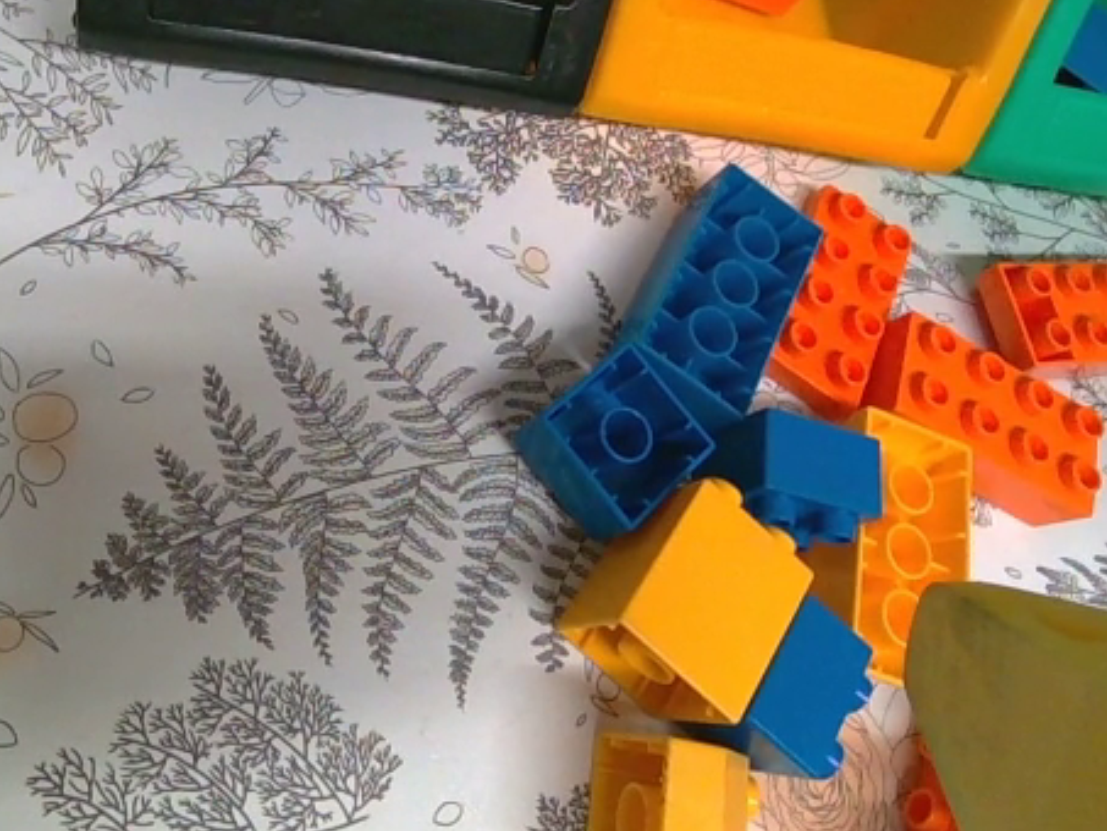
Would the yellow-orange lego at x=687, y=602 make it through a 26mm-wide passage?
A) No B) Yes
A
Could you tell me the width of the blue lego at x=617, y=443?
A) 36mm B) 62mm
A
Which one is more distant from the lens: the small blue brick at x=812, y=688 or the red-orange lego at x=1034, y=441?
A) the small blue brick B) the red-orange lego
B
